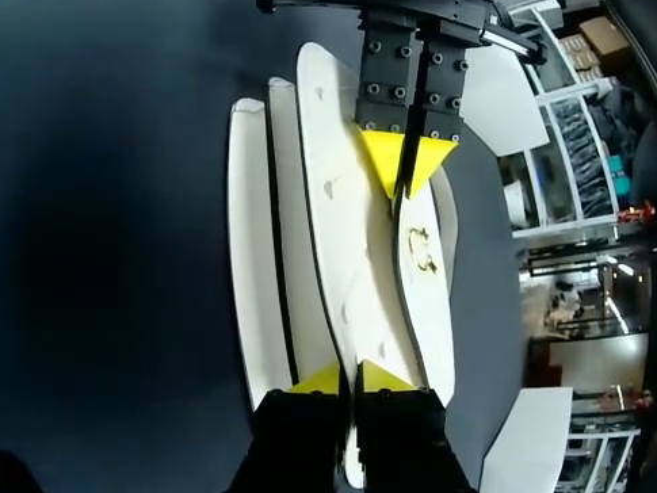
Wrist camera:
* **lens-to-bag at pixel (348,245) distance:** 120 mm
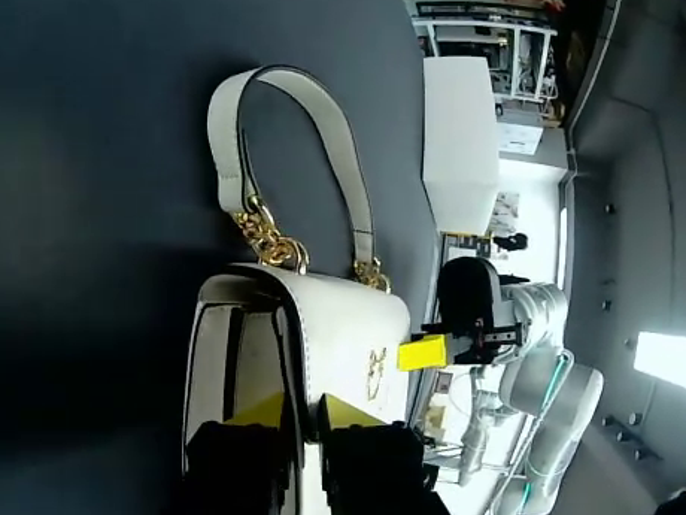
* **lens-to-bag at pixel (336,333) distance:** 129 mm
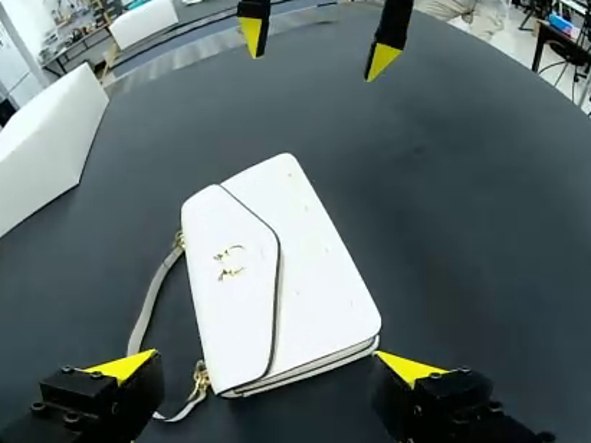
* **lens-to-small clasp at pixel (223,256) distance:** 253 mm
